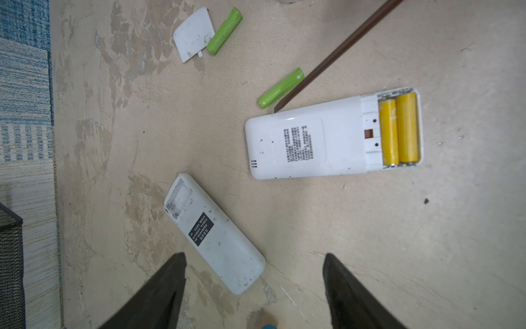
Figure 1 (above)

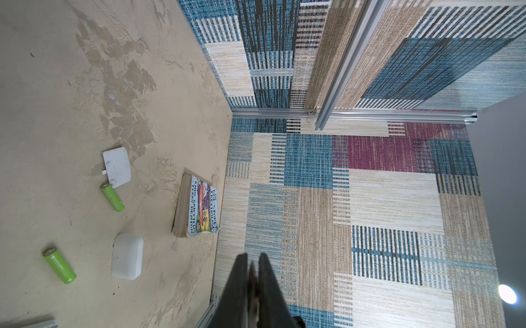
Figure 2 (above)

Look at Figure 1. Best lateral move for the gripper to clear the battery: left.
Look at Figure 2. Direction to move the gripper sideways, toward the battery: left.
